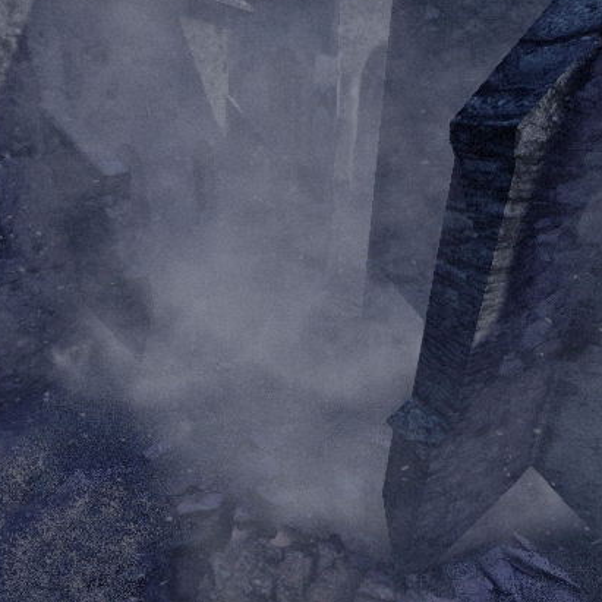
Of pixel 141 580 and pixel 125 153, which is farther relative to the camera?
pixel 125 153

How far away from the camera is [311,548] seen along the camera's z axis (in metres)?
5.02

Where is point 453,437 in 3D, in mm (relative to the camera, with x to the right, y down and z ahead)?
(1443, 1312, 4404)

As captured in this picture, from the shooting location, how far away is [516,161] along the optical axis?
3.50 metres

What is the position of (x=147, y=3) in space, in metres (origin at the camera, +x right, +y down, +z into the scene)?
(-3.31, -6.29, 10.53)

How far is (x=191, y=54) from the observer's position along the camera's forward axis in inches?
475

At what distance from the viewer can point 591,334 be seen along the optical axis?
4635 mm

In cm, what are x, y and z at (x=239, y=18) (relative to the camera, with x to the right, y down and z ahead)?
(-178, -795, 1406)

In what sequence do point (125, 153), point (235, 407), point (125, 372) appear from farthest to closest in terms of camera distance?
point (125, 153)
point (125, 372)
point (235, 407)

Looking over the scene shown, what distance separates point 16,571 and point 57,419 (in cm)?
338

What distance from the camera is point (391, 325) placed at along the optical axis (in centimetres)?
804

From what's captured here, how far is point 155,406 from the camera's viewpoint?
772 cm

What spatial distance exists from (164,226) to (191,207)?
3.89ft

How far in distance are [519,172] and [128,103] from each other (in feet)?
30.5

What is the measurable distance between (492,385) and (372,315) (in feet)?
12.5

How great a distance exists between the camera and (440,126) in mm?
6829

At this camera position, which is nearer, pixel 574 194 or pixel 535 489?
pixel 574 194

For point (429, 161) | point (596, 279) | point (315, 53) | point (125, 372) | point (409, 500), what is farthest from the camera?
point (315, 53)

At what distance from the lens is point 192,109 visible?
12.4 m

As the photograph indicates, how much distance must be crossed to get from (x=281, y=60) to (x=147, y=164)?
5.38 metres

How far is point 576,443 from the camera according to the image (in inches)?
198

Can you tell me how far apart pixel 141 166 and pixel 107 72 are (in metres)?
1.98
